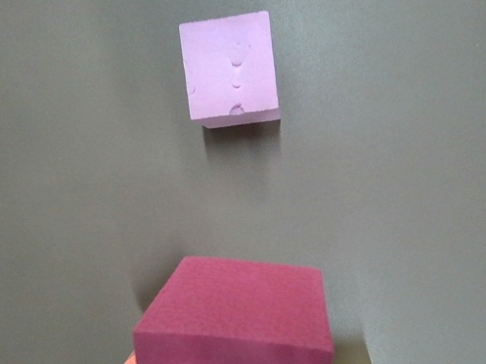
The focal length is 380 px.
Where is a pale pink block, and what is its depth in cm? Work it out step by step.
Position in the image: (231, 70)
Edge pixels: (185, 76), (274, 65)
Size in pixels = sqrt((274 - 185)^2 + (76 - 65)^2) = 90 px
Real size: about 5.9 cm
Depth = focal length * real size / size in pixels = 380 * 5.9 / 90 = 24.9 cm
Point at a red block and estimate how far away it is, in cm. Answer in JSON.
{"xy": [233, 360], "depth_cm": 11.3}
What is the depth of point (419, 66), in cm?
29.6
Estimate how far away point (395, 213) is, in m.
0.317
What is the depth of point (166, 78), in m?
0.308
